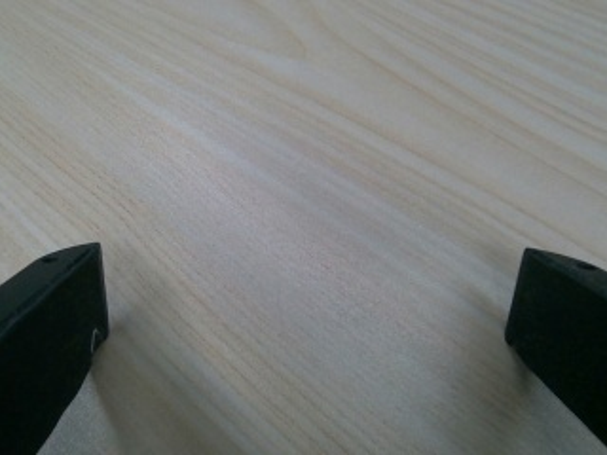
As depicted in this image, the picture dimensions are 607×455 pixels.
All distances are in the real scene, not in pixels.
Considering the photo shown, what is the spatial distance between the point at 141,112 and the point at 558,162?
125mm

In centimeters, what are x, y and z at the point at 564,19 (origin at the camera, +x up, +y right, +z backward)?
(7.5, 9.3, -15.7)

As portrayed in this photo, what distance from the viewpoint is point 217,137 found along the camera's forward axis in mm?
121

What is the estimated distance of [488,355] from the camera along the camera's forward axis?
0.10 metres

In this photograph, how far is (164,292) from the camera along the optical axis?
0.10 metres

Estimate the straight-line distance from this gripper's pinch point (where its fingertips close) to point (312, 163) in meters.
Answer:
0.03

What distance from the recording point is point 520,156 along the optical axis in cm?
12.7

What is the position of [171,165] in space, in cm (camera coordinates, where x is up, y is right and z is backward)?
(1.8, -3.8, -11.6)

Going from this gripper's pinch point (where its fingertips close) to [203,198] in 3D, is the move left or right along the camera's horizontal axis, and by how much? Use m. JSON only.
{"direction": "left", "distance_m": 0.026}

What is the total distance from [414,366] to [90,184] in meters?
0.10

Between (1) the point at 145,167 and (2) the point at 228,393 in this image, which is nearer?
(2) the point at 228,393

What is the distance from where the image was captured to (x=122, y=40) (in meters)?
0.14

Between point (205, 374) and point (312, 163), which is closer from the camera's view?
point (205, 374)

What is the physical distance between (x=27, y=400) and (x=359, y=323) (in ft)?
0.23

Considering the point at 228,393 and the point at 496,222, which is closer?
the point at 228,393

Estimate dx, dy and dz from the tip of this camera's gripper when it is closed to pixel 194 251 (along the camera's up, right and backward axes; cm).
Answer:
(0.0, -2.6, 0.8)

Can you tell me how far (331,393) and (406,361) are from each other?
1.9 cm

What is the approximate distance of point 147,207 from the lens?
0.358ft

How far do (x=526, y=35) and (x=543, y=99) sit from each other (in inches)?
1.20

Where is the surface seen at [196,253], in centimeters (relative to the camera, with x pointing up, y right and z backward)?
(-0.7, -2.8, -10.5)

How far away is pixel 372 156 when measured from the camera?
123 millimetres

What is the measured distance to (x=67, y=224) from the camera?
10.5 centimetres

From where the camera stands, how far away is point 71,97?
0.12 m

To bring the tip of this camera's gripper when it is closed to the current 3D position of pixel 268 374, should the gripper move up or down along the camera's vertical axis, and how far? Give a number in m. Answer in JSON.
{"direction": "down", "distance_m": 0.027}

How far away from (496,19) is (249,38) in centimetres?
8.9
